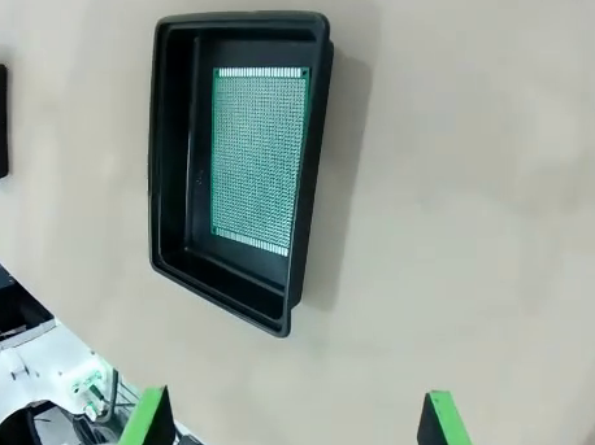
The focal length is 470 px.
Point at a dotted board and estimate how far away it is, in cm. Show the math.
Location: (259, 157)
Opposite edges: (254, 247), (261, 68)
Size in pixels = sqrt((261 - 254)^2 + (247 - 68)^2) = 179 px
Actual size: about 11.9 cm
Depth = focal length * actual size / size in pixels = 470 * 11.9 / 179 = 31.2 cm
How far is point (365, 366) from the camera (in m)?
0.292
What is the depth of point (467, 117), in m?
0.211
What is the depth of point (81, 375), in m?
0.795
